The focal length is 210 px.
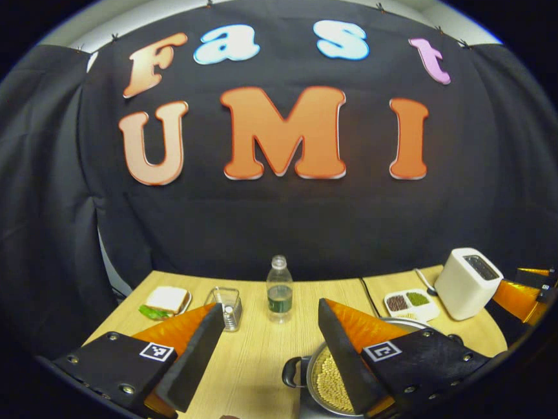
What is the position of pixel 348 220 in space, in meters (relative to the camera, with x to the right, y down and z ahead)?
(0.235, 0.044, 0.669)

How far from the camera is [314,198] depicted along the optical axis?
655mm

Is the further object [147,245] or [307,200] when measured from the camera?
[147,245]

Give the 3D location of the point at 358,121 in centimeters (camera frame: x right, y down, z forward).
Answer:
(25.7, -31.6, 57.1)

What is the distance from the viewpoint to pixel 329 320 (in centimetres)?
11.8

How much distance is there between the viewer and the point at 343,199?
0.649 m

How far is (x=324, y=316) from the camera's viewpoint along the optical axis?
130mm

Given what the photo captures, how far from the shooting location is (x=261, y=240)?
723 millimetres

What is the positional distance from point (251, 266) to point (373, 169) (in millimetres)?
597

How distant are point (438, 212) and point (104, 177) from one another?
1448 millimetres

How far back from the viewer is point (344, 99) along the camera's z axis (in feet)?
1.806

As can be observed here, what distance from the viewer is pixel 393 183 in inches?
24.42

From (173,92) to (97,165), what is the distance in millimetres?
538

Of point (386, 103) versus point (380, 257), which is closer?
point (386, 103)

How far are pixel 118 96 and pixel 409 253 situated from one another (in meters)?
1.456

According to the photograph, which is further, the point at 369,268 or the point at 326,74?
the point at 369,268

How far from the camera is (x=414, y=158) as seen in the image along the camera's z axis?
0.593 metres
